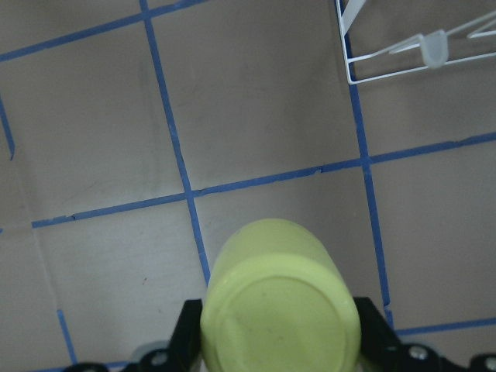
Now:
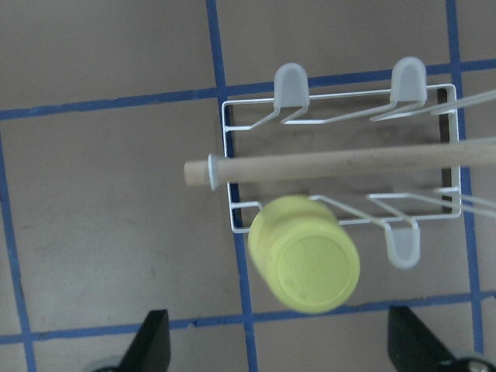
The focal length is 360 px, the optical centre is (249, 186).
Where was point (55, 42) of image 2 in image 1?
out of view
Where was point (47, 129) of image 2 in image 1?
[189, 22]
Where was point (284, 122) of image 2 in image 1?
out of view
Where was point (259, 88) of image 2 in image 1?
out of view
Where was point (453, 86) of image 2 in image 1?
out of view
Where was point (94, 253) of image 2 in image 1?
[235, 119]
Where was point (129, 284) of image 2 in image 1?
[265, 143]
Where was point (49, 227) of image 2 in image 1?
[198, 103]
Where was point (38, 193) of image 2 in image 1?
[186, 76]
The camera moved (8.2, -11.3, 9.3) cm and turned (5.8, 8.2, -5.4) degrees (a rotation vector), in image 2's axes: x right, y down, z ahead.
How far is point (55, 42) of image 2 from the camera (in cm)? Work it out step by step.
Match in image 1: out of view, so can't triangulate
Estimated depth ≈ 36.3 cm
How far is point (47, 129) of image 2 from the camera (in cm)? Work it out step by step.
Match in image 1: (189, 22)
Lens distortion: small
Corrected for the turn = (189, 22) rotated by (-5.8, -8.2, 5.4) degrees = (152, 53)
Parallax in x = 152 - 47 = 105 px
Pixels from centre = 152 - 249 = -97 px
Depth = (focal length · move right - pixels from centre · move ahead) / parallax = (360 · 8.2 - (-97) · 9.3) / 105 = (2952 - (-902.1)) / 105 = 3854.1 / 105 = 36.7 cm
